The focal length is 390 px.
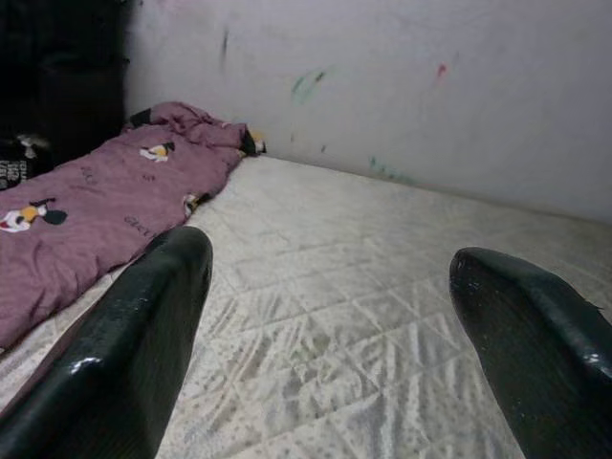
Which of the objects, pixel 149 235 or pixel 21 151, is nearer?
pixel 149 235

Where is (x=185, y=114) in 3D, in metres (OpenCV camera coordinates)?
(-0.431, -0.397, 1.368)

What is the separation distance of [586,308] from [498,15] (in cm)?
130.5

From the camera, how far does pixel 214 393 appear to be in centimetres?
52.4

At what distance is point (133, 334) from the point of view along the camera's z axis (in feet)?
0.198

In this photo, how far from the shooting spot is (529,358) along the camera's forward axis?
0.070 meters

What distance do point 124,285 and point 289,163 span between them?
4.330ft

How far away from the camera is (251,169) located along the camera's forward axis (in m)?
1.272

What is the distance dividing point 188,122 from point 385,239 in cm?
81.8

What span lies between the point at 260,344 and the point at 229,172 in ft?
2.325

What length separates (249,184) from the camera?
1.167 m

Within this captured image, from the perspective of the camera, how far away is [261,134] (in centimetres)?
140.8

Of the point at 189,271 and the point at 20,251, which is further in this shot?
the point at 20,251

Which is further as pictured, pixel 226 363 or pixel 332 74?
pixel 332 74

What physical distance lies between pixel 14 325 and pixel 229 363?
1.009 feet

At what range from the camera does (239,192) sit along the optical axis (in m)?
1.103

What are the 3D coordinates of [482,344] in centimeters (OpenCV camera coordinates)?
(4.0, 2.7, 8.8)

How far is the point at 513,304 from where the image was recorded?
0.245ft

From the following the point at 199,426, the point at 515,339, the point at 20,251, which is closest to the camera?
the point at 515,339

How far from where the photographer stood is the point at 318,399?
53.8cm

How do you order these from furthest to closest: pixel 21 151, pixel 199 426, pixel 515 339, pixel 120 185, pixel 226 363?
pixel 21 151 → pixel 120 185 → pixel 226 363 → pixel 199 426 → pixel 515 339

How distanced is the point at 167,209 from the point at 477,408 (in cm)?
74.4

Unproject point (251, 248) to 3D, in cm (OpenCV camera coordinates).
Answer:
(-12.6, 4.8, 85.7)
